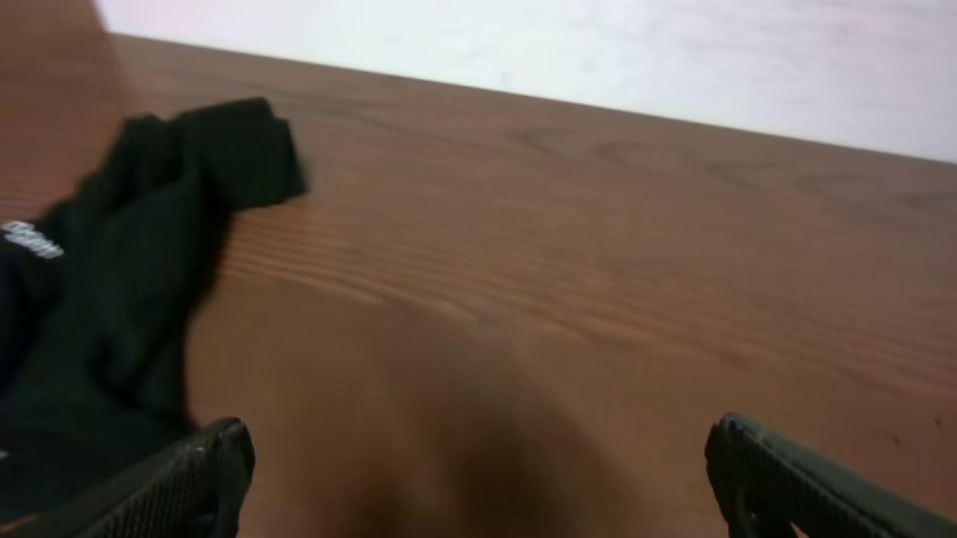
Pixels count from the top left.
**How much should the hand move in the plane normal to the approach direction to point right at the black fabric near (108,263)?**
left 202 mm, then down 39 mm

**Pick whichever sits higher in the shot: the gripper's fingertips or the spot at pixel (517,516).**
the gripper's fingertips

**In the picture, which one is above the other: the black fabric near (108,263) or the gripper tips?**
the black fabric near (108,263)

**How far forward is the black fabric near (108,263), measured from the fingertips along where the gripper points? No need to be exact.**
roughly 163 mm

